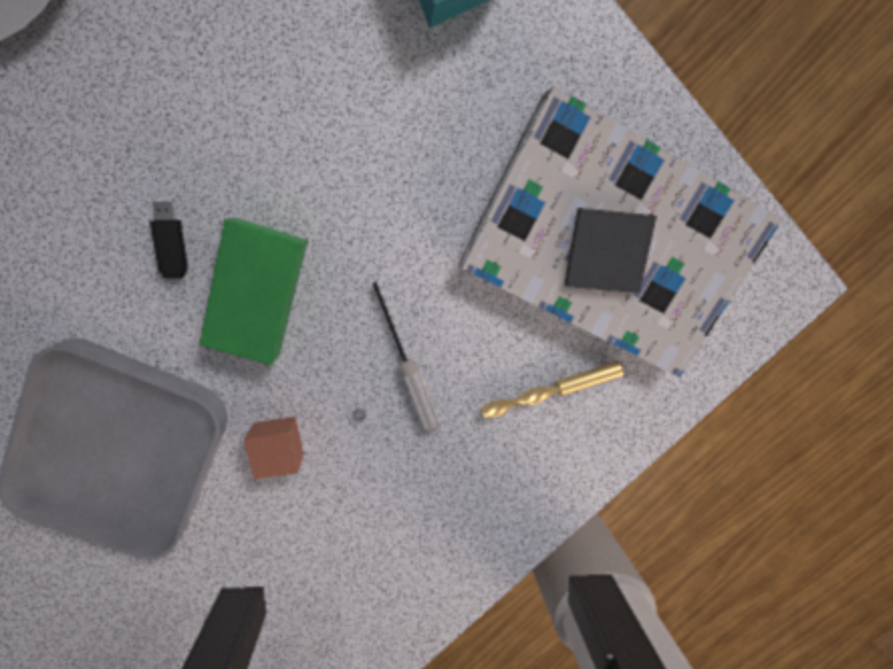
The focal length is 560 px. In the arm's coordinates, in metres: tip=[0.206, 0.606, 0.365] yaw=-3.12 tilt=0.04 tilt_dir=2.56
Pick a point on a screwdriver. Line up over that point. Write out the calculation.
Screwdriver: at (412, 379)
Going straight down, the gripper lands at: (397, 351)
Gap right in the picture ≈ 0.011 m
Gap up in the picture ≈ -0.018 m
Picture right, in the arm's axes = (cos(yaw), sin(yaw)) = (cos(-3.12), sin(-3.12)) = (-1.000, -0.022)
Picture up, in the arm's axes = (-sin(yaw), cos(yaw)) = (0.022, -1.000)
Move = gap right × picture right + gap up × picture up = 0.011 × (-1.000, -0.022) + (-0.018) × (0.022, -1.000) = (-0.011, 0.018) m
New position = tip + move = (0.206, 0.606) + (-0.011, 0.018) = (0.195, 0.624) m
Length of the move = √((-0.011)² + 0.018²) = 0.021 m
Already lined up (within 0.02 m)? 0.021 ≥ 0.02, so no
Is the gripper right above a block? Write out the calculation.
Block: at (252, 291)
Going straight down, the gripper lands at: (397, 351)
Gap right in the picture ≈ -0.095 m
Gap up in the picture ≈ 0.055 m
Picture right, in the arm's axes = (cos(yaw), sin(yaw)) = (cos(-3.12), sin(-3.12)) = (-1.000, -0.022)
Picture up, in the arm's axes = (-sin(yaw), cos(yaw)) = (0.022, -1.000)
Move = gap right × picture right + gap up × picture up = -0.095 × (-1.000, -0.022) + 0.055 × (0.022, -1.000) = (0.096, -0.053) m
New position = tip + move = (0.206, 0.606) + (0.096, -0.053) = (0.302, 0.553) m
Length of the move = √(0.096² + (-0.053)²) = 0.110 m
Lined up (within 0.02 m)? 0.110 ≥ 0.02, so no
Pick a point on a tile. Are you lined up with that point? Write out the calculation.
Tile: at (609, 250)
Going straight down, the gripper lands at: (397, 351)
Gap right in the picture ≈ 0.145 m
Gap up in the picture ≈ 0.073 m
Picture right, in the arm's axes = (cos(yaw), sin(yaw)) = (cos(-3.12), sin(-3.12)) = (-1.000, -0.022)
Picture up, in the arm's axes = (-sin(yaw), cos(yaw)) = (0.022, -1.000)
Move = gap right × picture right + gap up × picture up = 0.145 × (-1.000, -0.022) + 0.073 × (0.022, -1.000) = (-0.143, -0.076) m
New position = tip + move = (0.206, 0.606) + (-0.143, -0.076) = (0.063, 0.530) m
Length of the move = √((-0.143)² + (-0.076)²) = 0.162 m
Lined up (within 0.02 m)? 0.162 ≥ 0.02, so no
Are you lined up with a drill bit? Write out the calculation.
Drill bit: at (559, 387)
Going straight down, the gripper lands at: (397, 351)
Gap right in the picture ≈ 0.122 m
Gap up in the picture ≈ -0.031 m
Picture right, in the arm's axes = (cos(yaw), sin(yaw)) = (cos(-3.12), sin(-3.12)) = (-1.000, -0.022)
Picture up, in the arm's axes = (-sin(yaw), cos(yaw)) = (0.022, -1.000)
Move = gap right × picture right + gap up × picture up = 0.122 × (-1.000, -0.022) + (-0.031) × (0.022, -1.000) = (-0.123, 0.028) m
New position = tip + move = (0.206, 0.606) + (-0.123, 0.028) = (0.083, 0.634) m
Length of the move = √((-0.123)² + 0.028²) = 0.126 m
Lined up (within 0.02 m)? 0.126 ≥ 0.02, so no
